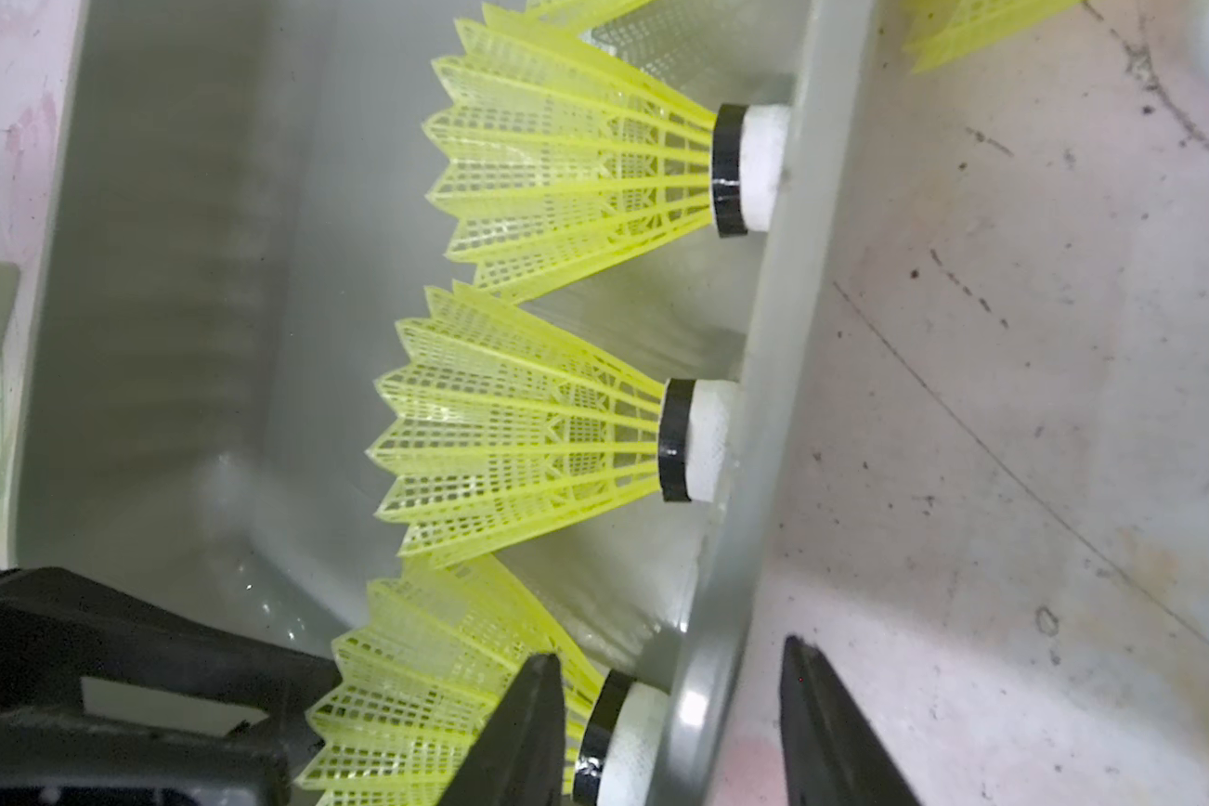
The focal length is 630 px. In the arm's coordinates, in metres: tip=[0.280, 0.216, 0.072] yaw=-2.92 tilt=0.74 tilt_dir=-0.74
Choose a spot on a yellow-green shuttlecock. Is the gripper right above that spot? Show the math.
Yellow-green shuttlecock: at (595, 166)
Going straight down, the gripper lands at: (668, 686)
Offset right in the picture ≈ -0.024 m
Offset up in the picture ≈ 0.084 m
Picture right, in the arm's axes = (cos(yaw), sin(yaw)) = (cos(-2.92), sin(-2.92)) = (-0.976, -0.220)
Picture up, in the arm's axes = (-sin(yaw), cos(yaw)) = (0.220, -0.976)
Move = offset right * picture right + offset up * picture up = -0.024 * (-0.976, -0.220) + 0.084 * (0.220, -0.976) = (0.042, -0.077) m
New position = tip + move = (0.280, 0.216) + (0.042, -0.077) = (0.322, 0.139) m
Length of the move = sqrt(0.042^2 + (-0.077)^2) = 0.088 m
Lined up (within 0.02 m)? 0.088 >= 0.02, so no
